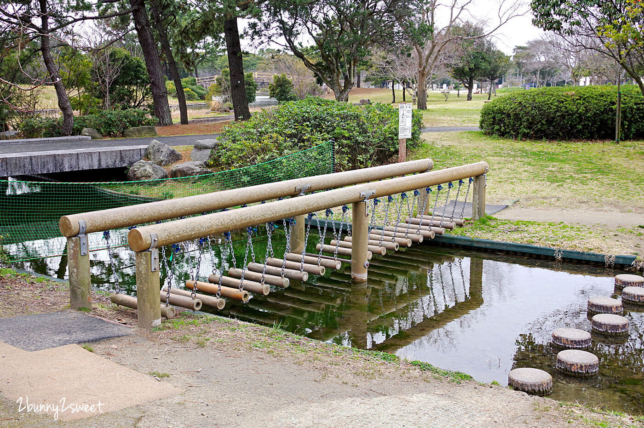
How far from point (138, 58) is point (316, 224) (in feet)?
71.9

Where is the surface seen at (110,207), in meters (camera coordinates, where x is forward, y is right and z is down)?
(10.64, -4.01, -0.13)

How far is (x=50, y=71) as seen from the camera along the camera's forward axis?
18344 mm

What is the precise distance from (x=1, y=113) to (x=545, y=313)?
2126 cm

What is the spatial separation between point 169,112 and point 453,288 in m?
18.5

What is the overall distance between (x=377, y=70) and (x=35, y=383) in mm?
42970

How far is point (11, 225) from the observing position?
396 inches

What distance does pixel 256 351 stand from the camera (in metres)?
3.89

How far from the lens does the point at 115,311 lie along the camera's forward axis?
4.79m

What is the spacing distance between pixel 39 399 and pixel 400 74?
121 ft

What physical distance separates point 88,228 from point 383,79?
148 ft

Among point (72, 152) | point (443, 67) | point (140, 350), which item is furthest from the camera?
point (443, 67)

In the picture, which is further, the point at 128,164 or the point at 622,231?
the point at 128,164

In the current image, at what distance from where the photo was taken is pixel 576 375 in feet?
13.9

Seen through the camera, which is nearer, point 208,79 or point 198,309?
point 198,309

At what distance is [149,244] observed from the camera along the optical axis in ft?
13.4

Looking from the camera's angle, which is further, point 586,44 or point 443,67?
point 443,67

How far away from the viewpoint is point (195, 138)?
17.8 m

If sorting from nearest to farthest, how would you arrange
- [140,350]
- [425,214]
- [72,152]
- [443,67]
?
[140,350], [425,214], [72,152], [443,67]

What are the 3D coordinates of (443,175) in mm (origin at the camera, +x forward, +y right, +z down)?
(7395, 1598, -510)

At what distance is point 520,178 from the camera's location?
12.0 m

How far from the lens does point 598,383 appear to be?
414 centimetres

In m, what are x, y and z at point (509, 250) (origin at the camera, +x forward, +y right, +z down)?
(7.49, 2.51, 0.49)
